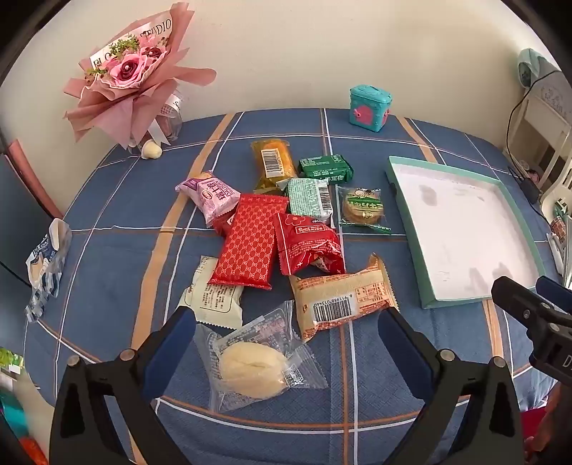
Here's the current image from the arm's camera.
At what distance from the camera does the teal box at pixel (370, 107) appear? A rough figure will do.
35cm

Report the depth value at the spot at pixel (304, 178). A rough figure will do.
27cm

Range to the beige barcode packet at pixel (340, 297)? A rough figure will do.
18cm

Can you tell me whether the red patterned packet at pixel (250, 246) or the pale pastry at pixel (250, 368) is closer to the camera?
The pale pastry

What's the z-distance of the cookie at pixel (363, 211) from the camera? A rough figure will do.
25cm

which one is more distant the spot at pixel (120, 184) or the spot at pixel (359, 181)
The spot at pixel (120, 184)

